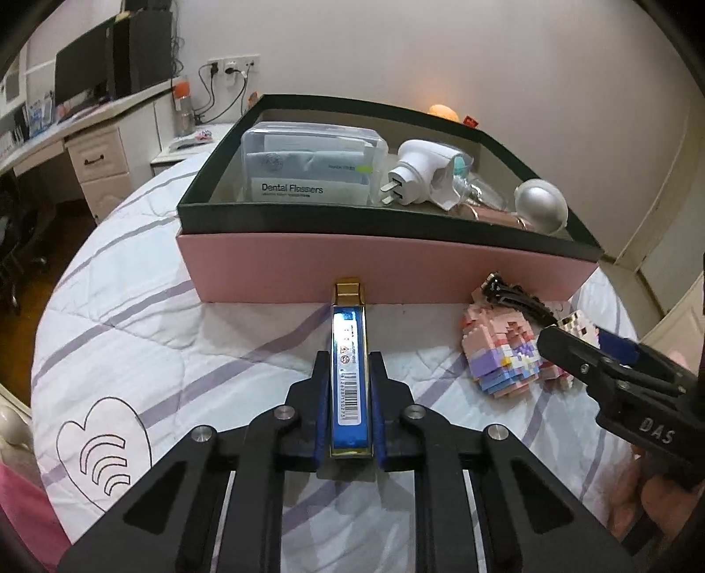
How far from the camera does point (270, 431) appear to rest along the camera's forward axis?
6.7cm

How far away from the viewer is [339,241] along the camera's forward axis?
11.3 centimetres

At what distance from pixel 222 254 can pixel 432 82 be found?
1343 millimetres

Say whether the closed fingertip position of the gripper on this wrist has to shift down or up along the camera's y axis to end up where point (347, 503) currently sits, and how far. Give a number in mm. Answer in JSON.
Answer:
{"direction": "down", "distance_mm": 48}

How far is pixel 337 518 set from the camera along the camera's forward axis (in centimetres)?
7.7

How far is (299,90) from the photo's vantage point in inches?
38.09

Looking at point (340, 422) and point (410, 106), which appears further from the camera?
point (410, 106)

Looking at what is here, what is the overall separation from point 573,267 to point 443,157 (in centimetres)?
13.0

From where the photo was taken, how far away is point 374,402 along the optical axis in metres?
0.086

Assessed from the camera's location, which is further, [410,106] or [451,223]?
[410,106]

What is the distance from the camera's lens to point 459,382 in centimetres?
12.5

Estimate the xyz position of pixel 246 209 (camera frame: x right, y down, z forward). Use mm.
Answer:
(-39, -32, 98)

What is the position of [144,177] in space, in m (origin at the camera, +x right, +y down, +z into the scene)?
(-0.778, -0.437, 0.771)

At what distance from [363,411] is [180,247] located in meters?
0.102

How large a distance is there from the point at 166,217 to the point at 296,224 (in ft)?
0.436

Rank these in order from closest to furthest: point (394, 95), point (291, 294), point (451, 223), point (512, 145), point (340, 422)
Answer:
1. point (340, 422)
2. point (451, 223)
3. point (291, 294)
4. point (394, 95)
5. point (512, 145)

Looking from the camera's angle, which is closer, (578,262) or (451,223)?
(451,223)

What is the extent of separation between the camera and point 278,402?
0.349 ft

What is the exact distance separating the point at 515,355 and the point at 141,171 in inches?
46.03

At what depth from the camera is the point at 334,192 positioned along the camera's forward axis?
0.166 metres

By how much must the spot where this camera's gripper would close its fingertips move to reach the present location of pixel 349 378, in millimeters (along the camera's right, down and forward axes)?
(2, -1, -31)

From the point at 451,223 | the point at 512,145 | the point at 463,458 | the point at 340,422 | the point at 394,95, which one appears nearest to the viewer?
the point at 463,458

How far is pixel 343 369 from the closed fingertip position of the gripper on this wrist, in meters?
0.029

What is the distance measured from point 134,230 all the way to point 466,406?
243 millimetres

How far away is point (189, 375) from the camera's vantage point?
105mm

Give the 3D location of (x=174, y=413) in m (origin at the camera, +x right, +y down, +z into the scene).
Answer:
(-0.074, 0.053, 0.092)

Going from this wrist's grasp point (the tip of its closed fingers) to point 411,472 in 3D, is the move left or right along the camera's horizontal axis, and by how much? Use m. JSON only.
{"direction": "right", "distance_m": 0.028}
